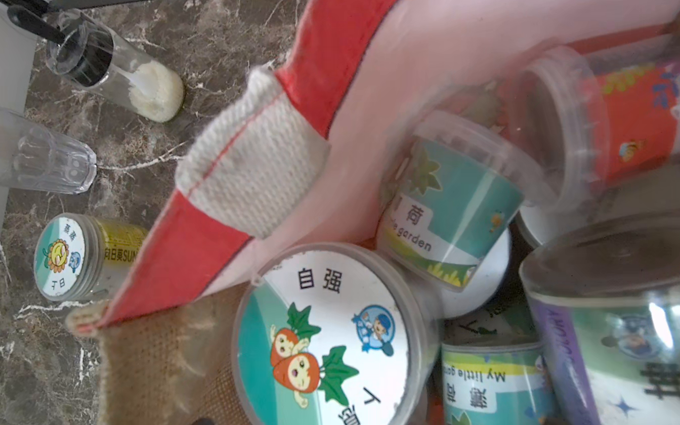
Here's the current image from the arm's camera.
- How far off is the sunflower jar @ (62, 255) from whoever took this picture in inches?
= 14.6
- How far off is the radish-lid jar @ (325, 354) from whoever took this picture in inches?
= 5.2
- How far off is the surface at (413, 207) from whoever took this picture in inches?
= 6.4
- How far off is the surface at (373, 331) from whoever took this picture in inches?
= 5.0
- How far off is the seed jars @ (467, 208) from whoever took this picture in inches?
= 5.9
- How far off is the faceted tumbler @ (34, 158) from whoever took this picture in inches?
= 17.9
- Which is closer to where the photo was taken from, the surface at (236, 186) or the surface at (466, 364)?
= surface at (236, 186)
- what is distance of the surface at (338, 388) to the camera
(Unit: inches)
= 5.0
